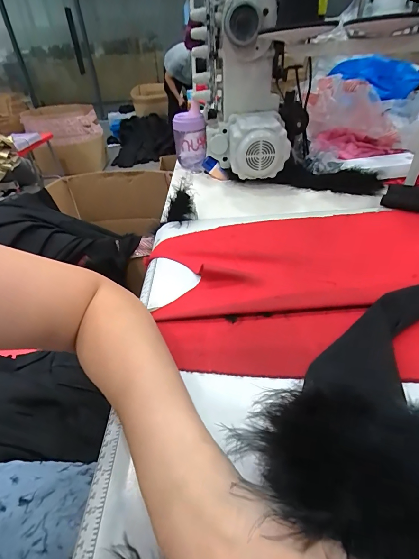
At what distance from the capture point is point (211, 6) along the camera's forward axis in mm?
596

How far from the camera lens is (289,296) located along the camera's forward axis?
0.387 metres

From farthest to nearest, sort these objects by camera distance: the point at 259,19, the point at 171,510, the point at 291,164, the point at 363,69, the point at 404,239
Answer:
the point at 363,69
the point at 291,164
the point at 259,19
the point at 404,239
the point at 171,510

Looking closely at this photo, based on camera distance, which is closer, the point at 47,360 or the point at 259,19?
the point at 259,19

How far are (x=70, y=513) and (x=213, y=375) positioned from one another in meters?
0.187

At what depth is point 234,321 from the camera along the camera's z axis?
1.196 feet

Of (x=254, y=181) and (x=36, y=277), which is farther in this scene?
(x=254, y=181)

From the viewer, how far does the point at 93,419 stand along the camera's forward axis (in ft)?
1.900

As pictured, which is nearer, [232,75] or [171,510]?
[171,510]

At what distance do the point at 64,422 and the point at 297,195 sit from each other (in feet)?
2.015

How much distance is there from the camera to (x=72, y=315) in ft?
0.958

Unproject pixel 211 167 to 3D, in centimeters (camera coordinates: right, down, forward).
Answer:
(0.4, -26.4, 75.1)

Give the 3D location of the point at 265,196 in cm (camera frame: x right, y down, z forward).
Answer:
(11.7, -17.5, 67.7)

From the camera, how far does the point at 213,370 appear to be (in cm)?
31.1

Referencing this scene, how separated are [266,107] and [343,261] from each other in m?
0.434

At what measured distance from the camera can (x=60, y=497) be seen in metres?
0.317

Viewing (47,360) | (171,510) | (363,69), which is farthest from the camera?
(363,69)

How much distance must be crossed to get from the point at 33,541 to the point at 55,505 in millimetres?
31

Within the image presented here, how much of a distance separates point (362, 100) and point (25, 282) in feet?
2.719

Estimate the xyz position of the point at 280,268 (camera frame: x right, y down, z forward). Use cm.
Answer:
(9.6, -1.5, 43.8)

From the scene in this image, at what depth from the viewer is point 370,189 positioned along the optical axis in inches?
25.48

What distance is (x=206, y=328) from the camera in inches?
14.10

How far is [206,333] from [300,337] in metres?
0.100
